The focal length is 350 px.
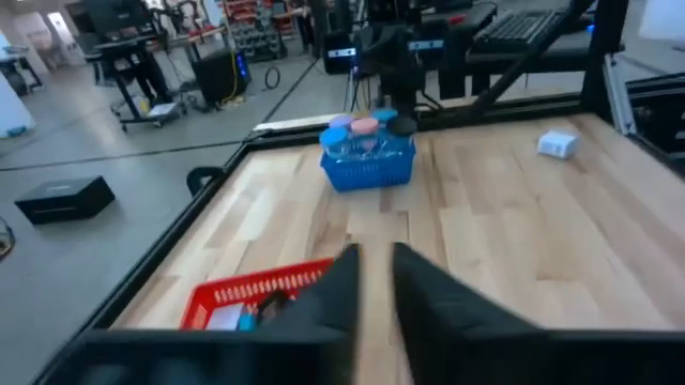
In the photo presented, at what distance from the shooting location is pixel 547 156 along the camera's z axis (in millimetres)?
560

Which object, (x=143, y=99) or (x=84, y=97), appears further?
(x=84, y=97)

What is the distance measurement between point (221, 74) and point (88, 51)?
1295 mm

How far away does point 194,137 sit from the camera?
352.3cm

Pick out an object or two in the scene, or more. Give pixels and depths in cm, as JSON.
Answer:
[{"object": "white block", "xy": [558, 144], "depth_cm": 54.2}, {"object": "blue bin", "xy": [368, 162], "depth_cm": 54.4}]

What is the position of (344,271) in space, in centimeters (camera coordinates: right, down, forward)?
(0.0, 1.8, 8.3)

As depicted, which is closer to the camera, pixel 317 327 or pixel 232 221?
pixel 317 327

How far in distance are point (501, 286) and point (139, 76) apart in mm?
4655

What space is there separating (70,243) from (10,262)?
0.345 m

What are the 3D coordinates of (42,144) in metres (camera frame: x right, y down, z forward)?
(-3.707, -0.621, 4.187)

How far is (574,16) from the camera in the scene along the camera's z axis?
1.954 ft

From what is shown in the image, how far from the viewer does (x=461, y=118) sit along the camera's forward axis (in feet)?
2.325

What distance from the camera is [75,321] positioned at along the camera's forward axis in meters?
1.605

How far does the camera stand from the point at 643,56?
3.059 meters

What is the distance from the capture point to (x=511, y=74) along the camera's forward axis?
0.661 meters

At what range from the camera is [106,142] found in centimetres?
383.0

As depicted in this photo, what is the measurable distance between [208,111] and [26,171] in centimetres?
189.4

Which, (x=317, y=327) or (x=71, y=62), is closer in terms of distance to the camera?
(x=317, y=327)
